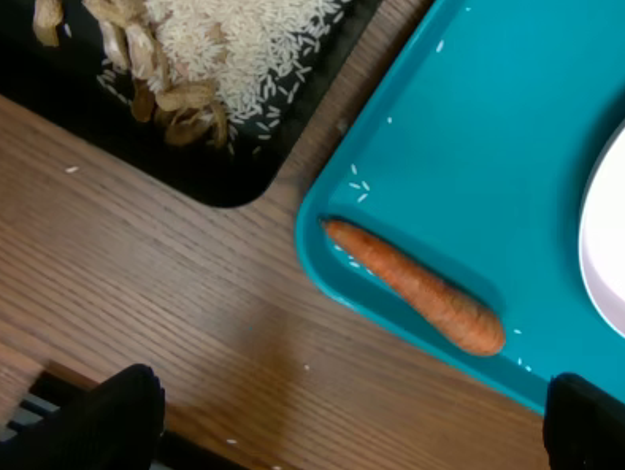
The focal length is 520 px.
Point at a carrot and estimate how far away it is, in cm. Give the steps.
Location: (457, 315)
Endpoints: (324, 228), (502, 347)
Size in the image = sqrt((502 - 324)**2 + (347 - 228)**2) = 214 px
Real size ~ 12.5 cm
Depth = focal length * real size / size in the image = 520 * 12.5 / 214 = 30.4 cm
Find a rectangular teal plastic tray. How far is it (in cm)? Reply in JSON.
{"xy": [584, 8], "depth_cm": 25.0}
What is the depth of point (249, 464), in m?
0.36
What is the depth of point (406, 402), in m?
0.35
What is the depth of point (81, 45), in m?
0.25
